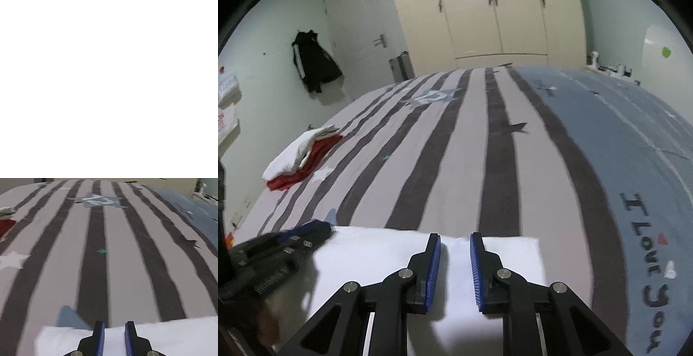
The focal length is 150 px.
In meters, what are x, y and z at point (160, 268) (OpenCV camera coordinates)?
(0.083, 0.002, 0.234)

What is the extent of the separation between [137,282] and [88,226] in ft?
0.60

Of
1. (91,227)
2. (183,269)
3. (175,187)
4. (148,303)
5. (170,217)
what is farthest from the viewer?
(175,187)

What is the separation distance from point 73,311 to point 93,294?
0.03 metres

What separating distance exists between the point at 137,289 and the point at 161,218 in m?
0.31

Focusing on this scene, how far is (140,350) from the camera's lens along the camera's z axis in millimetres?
78

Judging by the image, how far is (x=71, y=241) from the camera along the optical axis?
27.2 centimetres

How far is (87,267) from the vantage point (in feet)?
0.73

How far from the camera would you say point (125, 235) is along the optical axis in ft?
1.01

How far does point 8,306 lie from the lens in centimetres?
15.5

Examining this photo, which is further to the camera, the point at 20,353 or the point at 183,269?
the point at 183,269

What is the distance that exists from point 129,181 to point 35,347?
63.73 inches

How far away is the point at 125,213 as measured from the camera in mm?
414

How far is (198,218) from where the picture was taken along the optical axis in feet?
1.67

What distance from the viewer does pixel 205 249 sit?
1.026 ft

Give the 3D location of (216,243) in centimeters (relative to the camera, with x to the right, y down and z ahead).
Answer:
(31.1, -7.9, 36.0)

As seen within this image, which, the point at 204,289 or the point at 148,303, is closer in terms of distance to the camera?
the point at 148,303

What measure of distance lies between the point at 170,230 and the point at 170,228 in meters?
0.02

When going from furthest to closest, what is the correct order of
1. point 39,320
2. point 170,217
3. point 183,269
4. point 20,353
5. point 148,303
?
1. point 170,217
2. point 183,269
3. point 148,303
4. point 39,320
5. point 20,353

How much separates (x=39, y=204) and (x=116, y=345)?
0.49 meters

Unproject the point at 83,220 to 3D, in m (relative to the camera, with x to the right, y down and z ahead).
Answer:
(-0.060, -0.112, 0.350)

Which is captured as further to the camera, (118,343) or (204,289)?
(204,289)

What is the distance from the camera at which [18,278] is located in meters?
0.19
